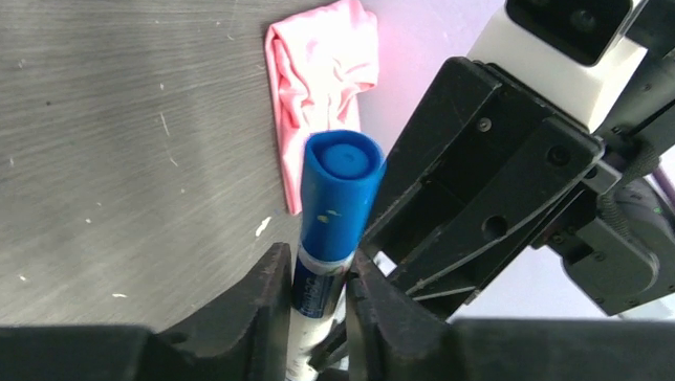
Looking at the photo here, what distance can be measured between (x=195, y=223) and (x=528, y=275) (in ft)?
1.77

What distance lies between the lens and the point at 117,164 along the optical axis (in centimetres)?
26.4

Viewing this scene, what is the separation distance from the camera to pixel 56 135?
0.746ft

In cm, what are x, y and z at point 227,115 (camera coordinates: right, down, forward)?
(-8.9, -6.1, 36.7)

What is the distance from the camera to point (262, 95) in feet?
1.37

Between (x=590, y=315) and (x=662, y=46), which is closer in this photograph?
(x=662, y=46)

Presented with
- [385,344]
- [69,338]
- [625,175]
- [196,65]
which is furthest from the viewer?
[196,65]

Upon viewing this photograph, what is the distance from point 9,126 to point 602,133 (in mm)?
285

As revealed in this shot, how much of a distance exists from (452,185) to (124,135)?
0.642 feet

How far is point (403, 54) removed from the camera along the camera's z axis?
63.9 cm

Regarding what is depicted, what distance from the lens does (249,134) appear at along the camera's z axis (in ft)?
1.31

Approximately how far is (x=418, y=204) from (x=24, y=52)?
0.20 m

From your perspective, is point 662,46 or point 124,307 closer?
point 662,46

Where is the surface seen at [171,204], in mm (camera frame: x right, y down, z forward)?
(-114, 10, 307)

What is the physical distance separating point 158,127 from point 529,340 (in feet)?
0.98

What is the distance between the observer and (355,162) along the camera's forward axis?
9.5cm

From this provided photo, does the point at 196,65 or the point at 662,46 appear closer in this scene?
the point at 662,46

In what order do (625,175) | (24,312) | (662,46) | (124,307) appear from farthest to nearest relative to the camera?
(124,307) > (625,175) > (24,312) > (662,46)

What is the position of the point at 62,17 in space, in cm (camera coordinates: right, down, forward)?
(-14.3, -9.0, 23.0)

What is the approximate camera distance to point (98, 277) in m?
0.25

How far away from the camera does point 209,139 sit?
0.34 meters

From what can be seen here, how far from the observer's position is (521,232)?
0.586 feet

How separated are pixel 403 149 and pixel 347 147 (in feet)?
0.29
